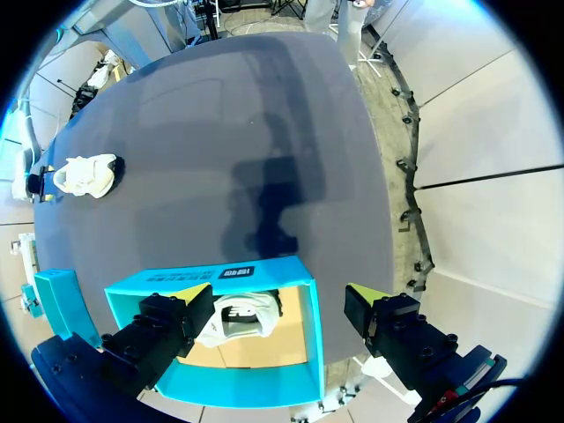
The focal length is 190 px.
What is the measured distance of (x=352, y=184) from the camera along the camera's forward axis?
37.5 cm

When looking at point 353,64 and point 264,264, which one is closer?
point 264,264

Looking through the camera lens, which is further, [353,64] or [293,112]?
[353,64]

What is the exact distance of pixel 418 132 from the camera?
122.0 cm

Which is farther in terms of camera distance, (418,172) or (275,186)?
(418,172)

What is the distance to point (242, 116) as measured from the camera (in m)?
0.360

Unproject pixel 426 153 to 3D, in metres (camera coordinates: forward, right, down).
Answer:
(0.989, 1.065, -0.453)

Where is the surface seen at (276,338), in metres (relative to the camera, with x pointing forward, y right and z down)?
(0.360, -0.010, 0.281)

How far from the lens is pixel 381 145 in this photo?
47.22 inches

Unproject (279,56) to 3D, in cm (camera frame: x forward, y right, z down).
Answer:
(36.2, -0.2, -42.5)

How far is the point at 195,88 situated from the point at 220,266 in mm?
429

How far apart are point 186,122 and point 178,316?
16.71 inches

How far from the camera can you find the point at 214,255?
1.170ft

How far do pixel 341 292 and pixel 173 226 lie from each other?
39.3cm

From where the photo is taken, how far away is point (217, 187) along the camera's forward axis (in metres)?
0.357

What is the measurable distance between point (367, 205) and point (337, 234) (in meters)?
0.097

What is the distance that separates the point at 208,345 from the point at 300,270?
21.0 cm

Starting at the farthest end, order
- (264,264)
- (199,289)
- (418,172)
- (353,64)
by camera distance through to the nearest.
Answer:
(353,64)
(418,172)
(264,264)
(199,289)

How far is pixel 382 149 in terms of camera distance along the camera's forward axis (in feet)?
3.937

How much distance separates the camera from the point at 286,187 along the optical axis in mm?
366

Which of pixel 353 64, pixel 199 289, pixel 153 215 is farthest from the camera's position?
pixel 353 64

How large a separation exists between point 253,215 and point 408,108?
1.813 meters

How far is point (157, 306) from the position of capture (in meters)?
0.060
